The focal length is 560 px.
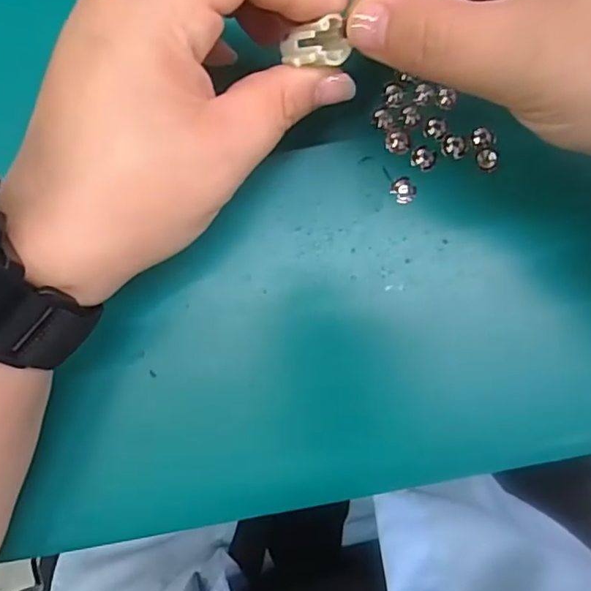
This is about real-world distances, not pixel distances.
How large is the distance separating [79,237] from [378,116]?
0.440 ft

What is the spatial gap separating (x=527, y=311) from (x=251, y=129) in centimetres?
13.8

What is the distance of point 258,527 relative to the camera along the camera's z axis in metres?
0.376

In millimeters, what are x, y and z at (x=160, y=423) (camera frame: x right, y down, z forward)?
(-56, 53, 233)

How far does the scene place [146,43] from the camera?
145mm

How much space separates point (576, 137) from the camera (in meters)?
0.152

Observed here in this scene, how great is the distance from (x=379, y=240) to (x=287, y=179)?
4.5 cm

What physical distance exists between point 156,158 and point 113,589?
368 millimetres

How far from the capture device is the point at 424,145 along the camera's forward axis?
233 millimetres

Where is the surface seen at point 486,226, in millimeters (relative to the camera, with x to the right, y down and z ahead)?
(78, -28, 232)

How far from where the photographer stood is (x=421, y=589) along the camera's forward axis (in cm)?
23.7

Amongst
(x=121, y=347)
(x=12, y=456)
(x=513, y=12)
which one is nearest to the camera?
(x=513, y=12)

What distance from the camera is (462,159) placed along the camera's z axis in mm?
232

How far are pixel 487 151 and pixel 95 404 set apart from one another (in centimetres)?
18.8

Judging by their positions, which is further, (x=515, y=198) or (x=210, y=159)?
(x=515, y=198)

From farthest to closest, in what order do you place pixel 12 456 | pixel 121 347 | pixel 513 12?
pixel 121 347, pixel 12 456, pixel 513 12

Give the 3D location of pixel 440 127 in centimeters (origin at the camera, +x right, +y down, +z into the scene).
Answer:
(6.0, -6.9, 23.3)

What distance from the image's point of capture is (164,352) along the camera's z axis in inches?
8.91

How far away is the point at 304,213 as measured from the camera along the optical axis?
230 millimetres

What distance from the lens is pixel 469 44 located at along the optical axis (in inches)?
5.87

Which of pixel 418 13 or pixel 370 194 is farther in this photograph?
pixel 370 194

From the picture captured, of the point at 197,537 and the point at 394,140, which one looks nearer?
the point at 394,140

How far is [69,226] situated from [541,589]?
21.4 cm
